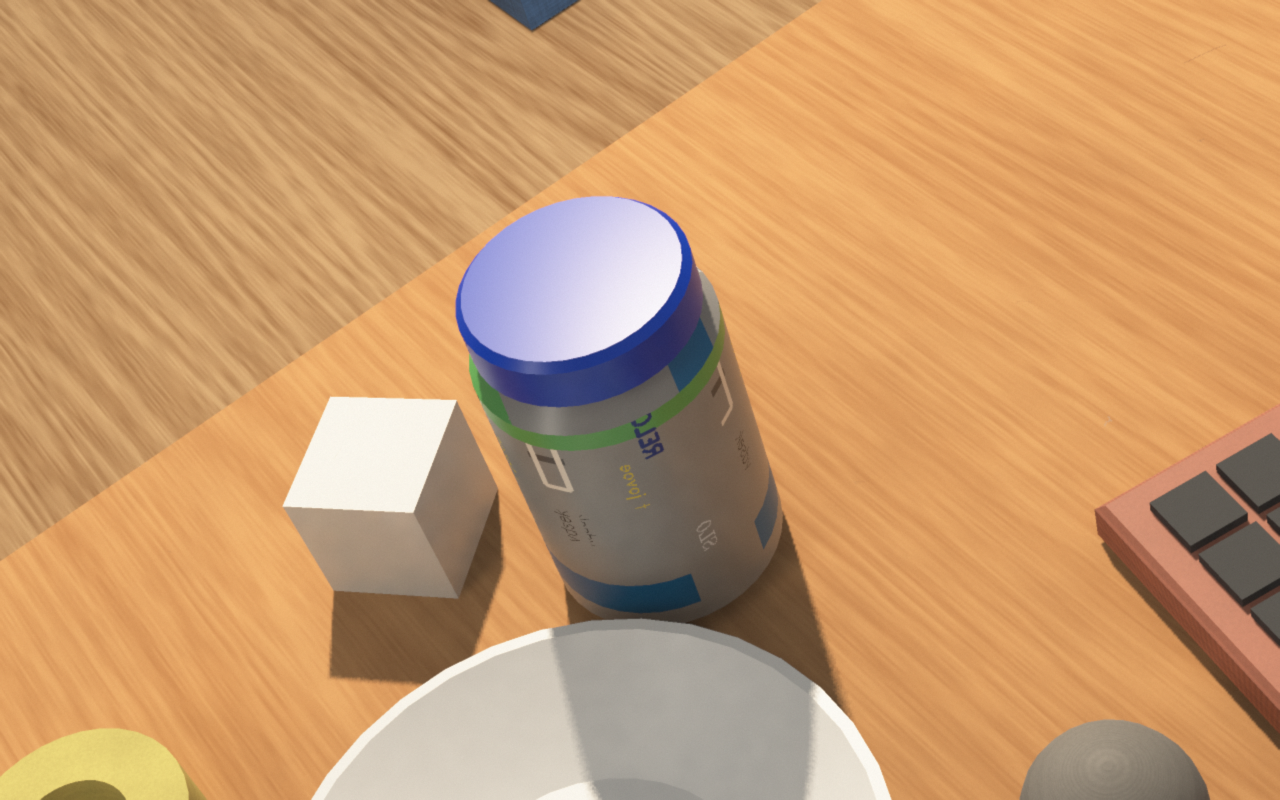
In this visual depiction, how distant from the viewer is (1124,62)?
2.008ft

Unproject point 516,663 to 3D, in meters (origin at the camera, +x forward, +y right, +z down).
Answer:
(0.491, -0.030, 0.064)

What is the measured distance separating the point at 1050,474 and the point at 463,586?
156 mm

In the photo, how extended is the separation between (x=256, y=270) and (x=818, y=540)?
1541 millimetres

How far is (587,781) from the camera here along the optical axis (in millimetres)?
485

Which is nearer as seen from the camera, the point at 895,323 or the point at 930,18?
the point at 895,323

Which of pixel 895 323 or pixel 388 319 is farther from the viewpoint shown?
pixel 388 319

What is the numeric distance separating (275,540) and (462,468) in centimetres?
6.6

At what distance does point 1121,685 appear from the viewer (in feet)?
1.55

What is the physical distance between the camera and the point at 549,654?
49.1 centimetres

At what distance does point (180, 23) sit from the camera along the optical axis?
231.7 centimetres

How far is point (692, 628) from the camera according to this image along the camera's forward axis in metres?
0.48

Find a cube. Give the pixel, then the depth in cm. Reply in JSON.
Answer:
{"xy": [392, 496], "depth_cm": 51.6}

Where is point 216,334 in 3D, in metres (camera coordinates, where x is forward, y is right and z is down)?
(1.945, -0.406, -0.063)

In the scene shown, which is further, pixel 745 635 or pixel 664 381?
pixel 745 635

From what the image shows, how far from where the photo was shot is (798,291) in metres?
0.58

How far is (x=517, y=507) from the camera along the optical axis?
0.55 meters

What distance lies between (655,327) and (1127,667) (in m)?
0.14
